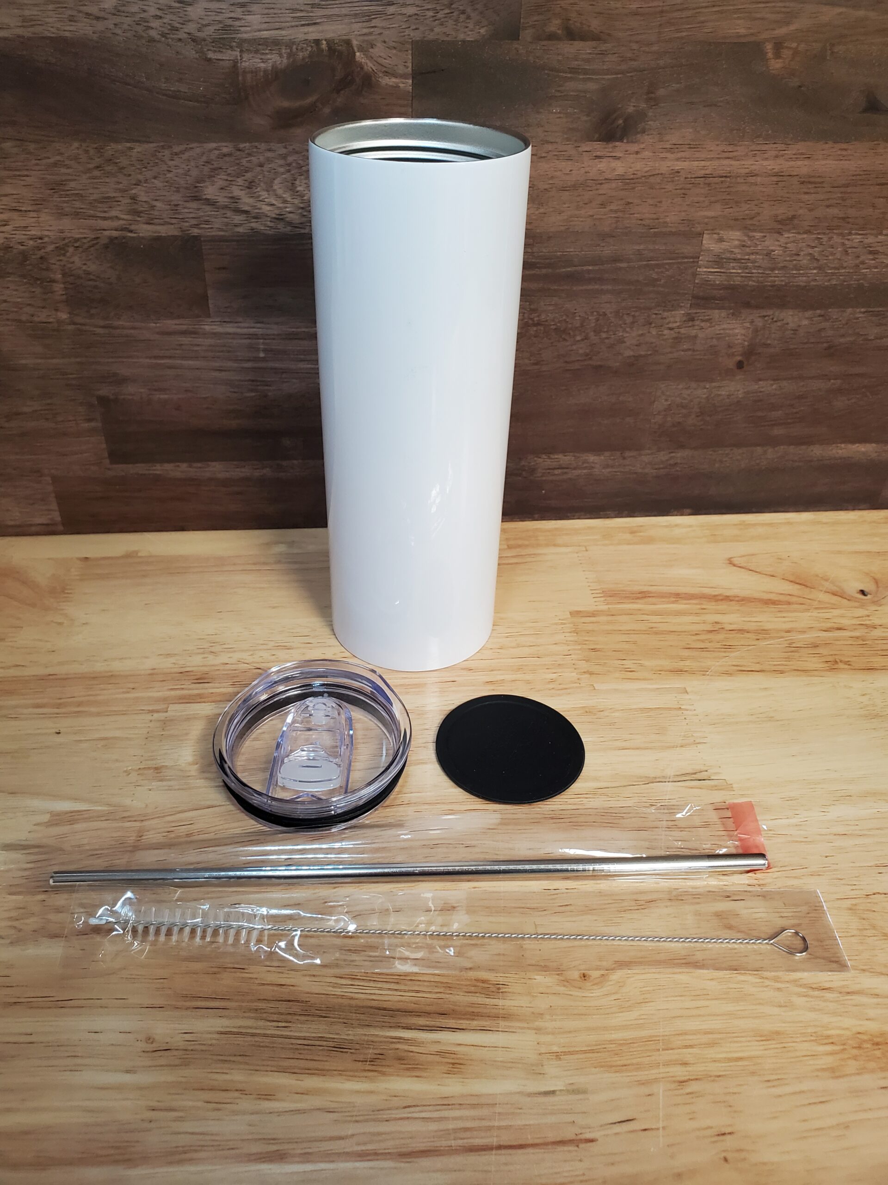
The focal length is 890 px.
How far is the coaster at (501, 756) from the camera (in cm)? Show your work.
Endpoints: (435, 748), (585, 749)
Actual span ~ 5.9 cm
Span in the image = sqrt((585 - 435)**2 + (749 - 748)**2) = 150 px
Depth = focal length * actual span / span in the image = 890 * 5.9 / 150 = 35.0 cm
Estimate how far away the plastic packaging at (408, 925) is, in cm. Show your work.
Endpoints: (68, 925), (835, 930)
Actual span ~ 24.8 cm
Span in the image = sqrt((835 - 68)**2 + (930 - 925)**2) = 767 px
Depth = focal length * actual span / span in the image = 890 * 24.8 / 767 = 28.8 cm
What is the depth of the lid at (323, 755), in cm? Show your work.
Endpoints: (212, 743), (410, 743)
Actual span ~ 7.5 cm
Span in the image = 410 - 212 = 198 px
Depth = focal length * actual span / span in the image = 890 * 7.5 / 198 = 33.7 cm
